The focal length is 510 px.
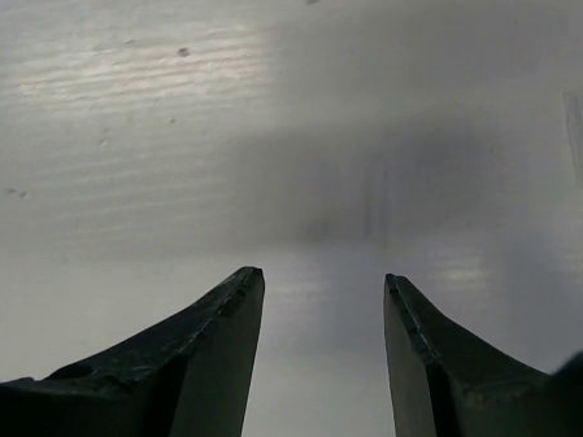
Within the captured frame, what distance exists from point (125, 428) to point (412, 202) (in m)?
0.140

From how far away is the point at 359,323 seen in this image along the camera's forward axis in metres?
0.197

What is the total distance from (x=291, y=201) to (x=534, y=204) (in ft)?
0.295

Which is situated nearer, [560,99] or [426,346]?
[426,346]

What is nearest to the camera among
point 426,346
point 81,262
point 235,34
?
point 426,346

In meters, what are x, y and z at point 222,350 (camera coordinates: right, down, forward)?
(-0.014, 0.028, 0.108)

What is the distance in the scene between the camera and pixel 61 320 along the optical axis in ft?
0.659

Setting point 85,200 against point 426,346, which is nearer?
point 426,346

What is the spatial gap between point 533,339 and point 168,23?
179 mm

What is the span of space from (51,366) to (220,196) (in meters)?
0.097

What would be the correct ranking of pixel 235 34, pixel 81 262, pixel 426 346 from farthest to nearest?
1. pixel 81 262
2. pixel 235 34
3. pixel 426 346

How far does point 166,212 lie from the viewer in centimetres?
18.8

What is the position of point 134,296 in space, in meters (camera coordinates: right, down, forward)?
(-0.058, 0.029, 0.197)

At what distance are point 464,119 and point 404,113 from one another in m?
0.021

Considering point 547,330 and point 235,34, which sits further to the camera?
point 547,330

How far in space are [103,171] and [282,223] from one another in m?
0.065

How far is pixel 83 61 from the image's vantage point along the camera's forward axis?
0.174m

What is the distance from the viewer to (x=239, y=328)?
0.125m

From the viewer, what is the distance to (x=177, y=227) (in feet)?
0.620

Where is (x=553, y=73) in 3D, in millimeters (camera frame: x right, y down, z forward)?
(91, -50, 168)

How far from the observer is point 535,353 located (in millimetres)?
198

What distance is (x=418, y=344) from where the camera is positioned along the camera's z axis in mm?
88

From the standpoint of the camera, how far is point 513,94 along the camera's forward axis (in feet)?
0.561
